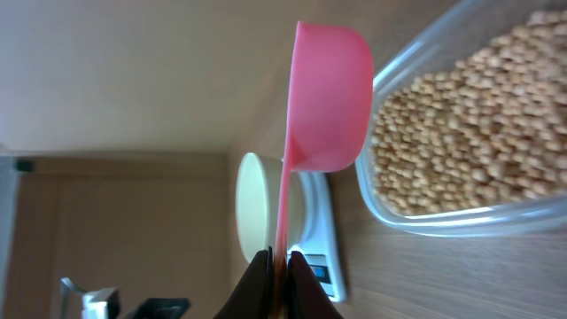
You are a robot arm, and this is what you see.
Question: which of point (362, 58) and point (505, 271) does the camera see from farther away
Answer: Point (505, 271)

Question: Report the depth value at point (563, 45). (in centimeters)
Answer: 13.9 cm

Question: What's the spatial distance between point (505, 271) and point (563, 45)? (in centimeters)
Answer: 14.6 cm

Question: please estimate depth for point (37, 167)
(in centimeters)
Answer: 105.1 cm

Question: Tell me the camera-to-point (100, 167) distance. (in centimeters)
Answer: 111.6 cm

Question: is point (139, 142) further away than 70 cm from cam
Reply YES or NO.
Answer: YES

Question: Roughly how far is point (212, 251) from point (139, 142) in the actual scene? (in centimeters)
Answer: 50.6 cm

